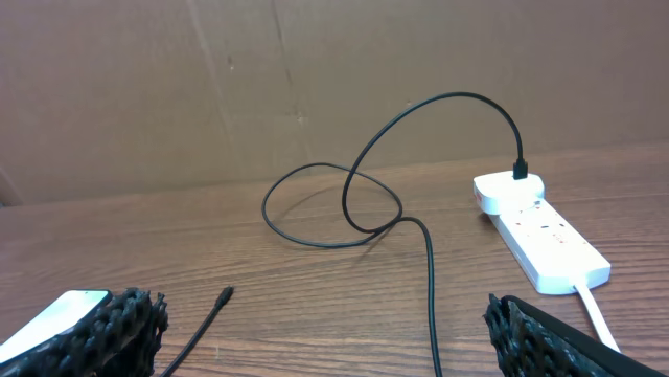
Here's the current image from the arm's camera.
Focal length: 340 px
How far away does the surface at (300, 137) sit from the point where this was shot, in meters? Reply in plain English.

In camera coordinates, the surface at (300, 137) has a depth of 0.630 meters.

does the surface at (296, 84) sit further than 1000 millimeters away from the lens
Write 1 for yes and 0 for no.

0

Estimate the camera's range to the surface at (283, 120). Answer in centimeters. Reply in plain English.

The surface at (283, 120) is at a depth of 62.2 centimeters.

